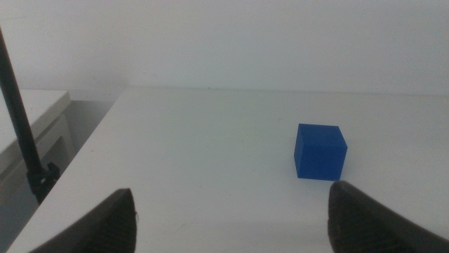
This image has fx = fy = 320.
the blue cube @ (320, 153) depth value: 0.37 m
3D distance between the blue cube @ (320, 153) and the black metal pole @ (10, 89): 0.37 m
